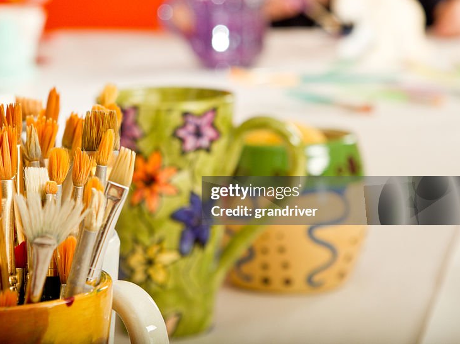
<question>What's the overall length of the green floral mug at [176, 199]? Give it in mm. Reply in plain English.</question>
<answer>At its longest, the green floral mug at [176, 199] measures roughly 143 millimeters.</answer>
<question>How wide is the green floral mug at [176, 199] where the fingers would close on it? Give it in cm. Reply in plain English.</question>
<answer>Edge to edge, the green floral mug at [176, 199] spans 10.1 centimeters.</answer>
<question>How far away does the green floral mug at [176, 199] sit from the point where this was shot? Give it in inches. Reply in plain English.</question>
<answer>The z-distance from the camera to the green floral mug at [176, 199] is 25.4 inches.</answer>
